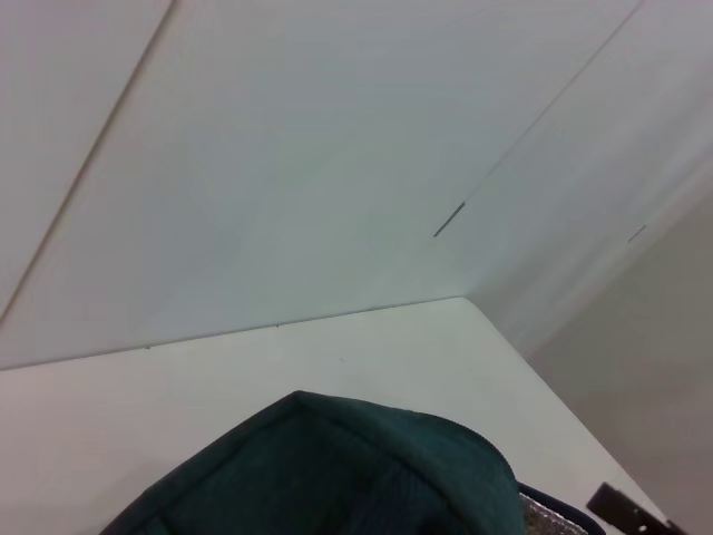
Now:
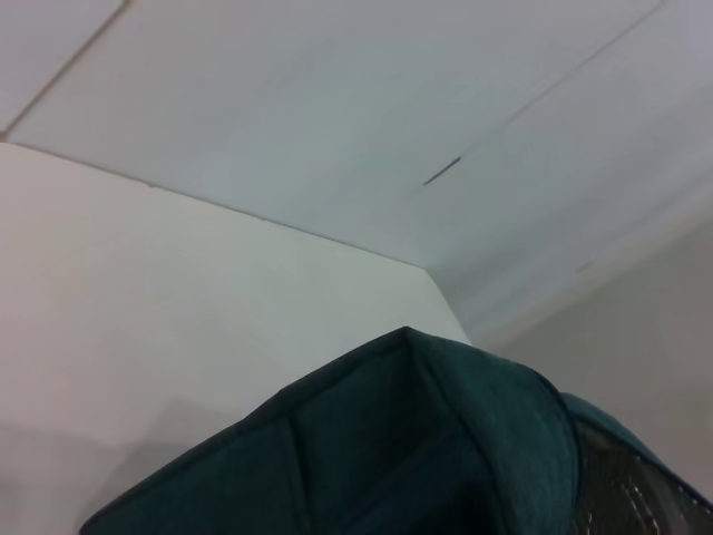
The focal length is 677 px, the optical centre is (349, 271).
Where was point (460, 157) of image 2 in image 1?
[463, 203]
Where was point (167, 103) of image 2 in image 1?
[131, 280]
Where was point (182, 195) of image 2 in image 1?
[179, 338]
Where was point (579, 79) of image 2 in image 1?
[572, 96]
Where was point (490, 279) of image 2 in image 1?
[536, 278]
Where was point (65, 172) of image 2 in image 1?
[48, 372]
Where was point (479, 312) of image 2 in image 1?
[535, 306]
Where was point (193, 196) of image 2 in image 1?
[191, 334]
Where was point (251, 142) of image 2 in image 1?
[232, 275]
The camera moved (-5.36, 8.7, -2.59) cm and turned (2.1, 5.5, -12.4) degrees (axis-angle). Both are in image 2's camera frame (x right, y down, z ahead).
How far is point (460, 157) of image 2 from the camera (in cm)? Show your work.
Match in image 1: (463, 203)
Lens distortion: small
Without the rotation = (463, 203) rotated by (-2.1, -5.5, 12.4) degrees = (406, 247)
Disparity in y = 247 - 157 = 90 px
Pixels from centre = 247 - 271 = -24 px
Depth = (focal length · move down - pixels from centre · move ahead) / disparity = (677 · 8.7 - (-24) · (-2.59)) / 90 = (5889.9 - 62.16) / 90 = 5827.74 / 90 = 64.8 cm
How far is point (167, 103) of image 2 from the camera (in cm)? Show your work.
Match in image 1: (131, 280)
Lens distortion: small
Without the rotation = (131, 280) rotated by (-2.1, -5.5, 12.4) degrees = (58, 249)
Disparity in y = 249 - 103 = 146 px
Pixels from centre = 249 - 271 = -22 px
Depth = (focal length · move down - pixels from centre · move ahead) / disparity = (677 · 8.7 - (-22) · (-2.59)) / 146 = (5889.9 - 56.98) / 146 = 5832.92 / 146 = 40.0 cm
